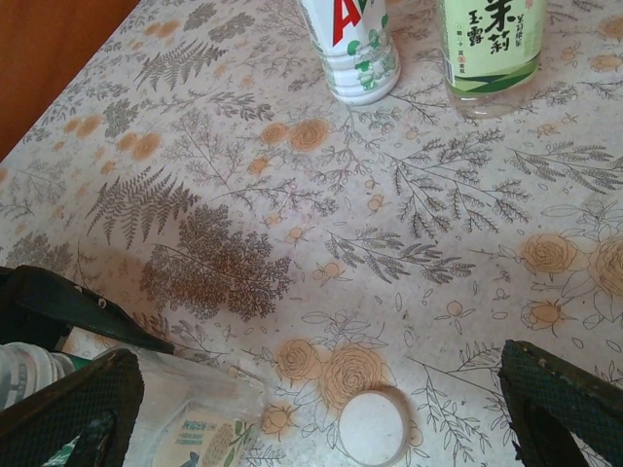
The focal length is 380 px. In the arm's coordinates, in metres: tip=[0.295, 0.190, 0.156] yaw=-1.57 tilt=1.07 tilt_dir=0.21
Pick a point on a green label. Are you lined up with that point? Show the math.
Green label: pixel (492, 36)
Going straight down, the gripper lands at: (412, 424)
Offset right in the picture ≈ 0.089 m
Offset up in the picture ≈ 0.199 m
Picture right, in the arm's axes = (cos(yaw), sin(yaw)) = (cos(-1.57), sin(-1.57)) = (0.001, -1.000)
Picture up, in the arm's axes = (-sin(yaw), cos(yaw)) = (1.000, 0.001)
Move = offset right * picture right + offset up * picture up = 0.089 * (0.001, -1.000) + 0.199 * (1.000, 0.001) = (0.199, -0.089) m
New position = tip + move = (0.295, 0.190) + (0.199, -0.089) = (0.494, 0.101) m
Length of the move = sqrt(0.199^2 + (-0.089)^2) = 0.218 m
Lined up (within 0.02 m)? 0.218 >= 0.02, so no
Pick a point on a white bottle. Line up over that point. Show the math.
White bottle: pixel (351, 39)
Going straight down, the gripper lands at: (412, 424)
Offset right in the picture ≈ 0.003 m
Offset up in the picture ≈ 0.255 m
Picture right, in the arm's axes = (cos(yaw), sin(yaw)) = (cos(-1.57), sin(-1.57)) = (0.001, -1.000)
Picture up, in the arm's axes = (-sin(yaw), cos(yaw)) = (1.000, 0.001)
Move = offset right * picture right + offset up * picture up = 0.003 * (0.001, -1.000) + 0.255 * (1.000, 0.001) = (0.255, -0.003) m
New position = tip + move = (0.295, 0.190) + (0.255, -0.003) = (0.550, 0.187) m
Length of the move = sqrt(0.255^2 + (-0.003)^2) = 0.255 m
Lined up already (within 0.02 m)? 0.255 >= 0.02, so no
